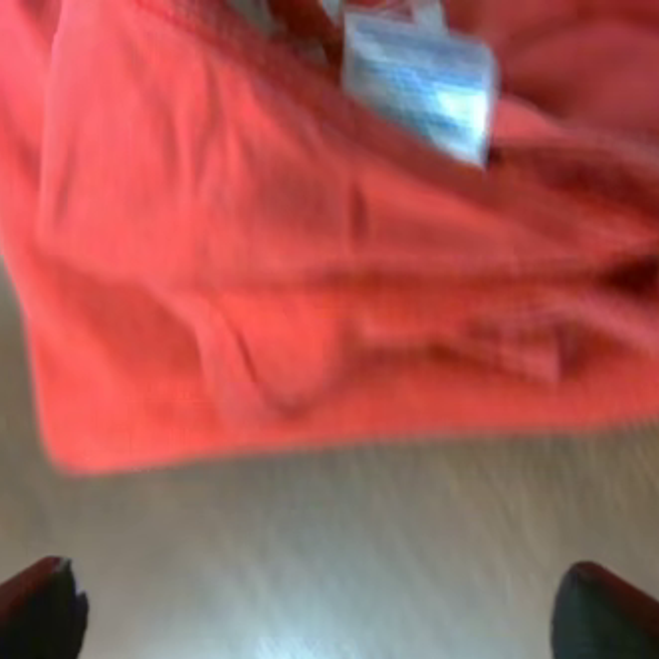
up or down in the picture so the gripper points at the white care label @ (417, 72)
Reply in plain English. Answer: The answer is up.
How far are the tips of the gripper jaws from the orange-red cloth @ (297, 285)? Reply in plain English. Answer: About 3.5 inches.
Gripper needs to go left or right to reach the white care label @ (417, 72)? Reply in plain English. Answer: Pretty sure it's right.
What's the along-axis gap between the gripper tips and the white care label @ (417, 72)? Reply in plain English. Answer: 3.1 inches forward.
